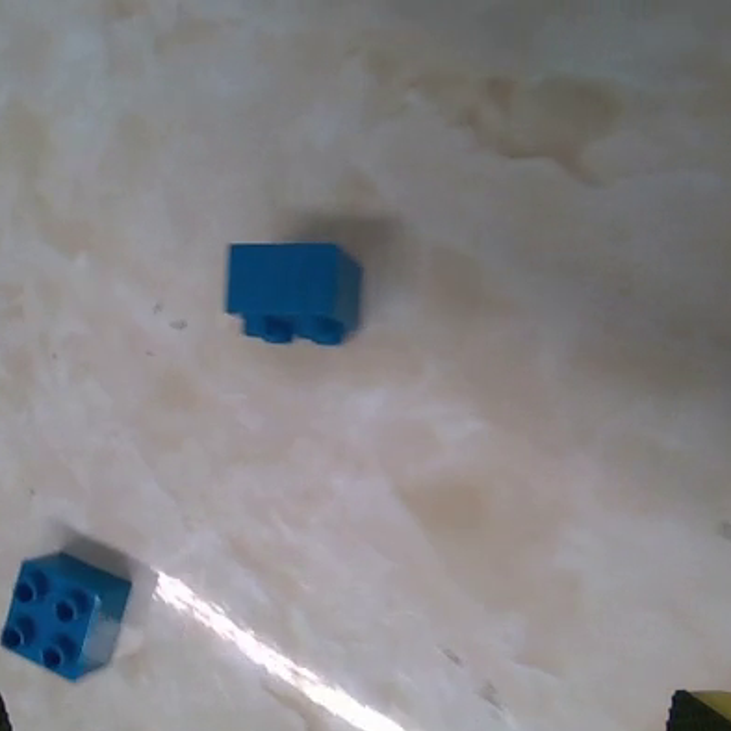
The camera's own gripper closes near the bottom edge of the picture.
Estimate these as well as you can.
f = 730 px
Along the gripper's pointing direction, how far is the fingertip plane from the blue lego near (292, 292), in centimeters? 12.8 cm
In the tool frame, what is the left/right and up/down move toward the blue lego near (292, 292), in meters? 0.012 m to the left / 0.026 m up
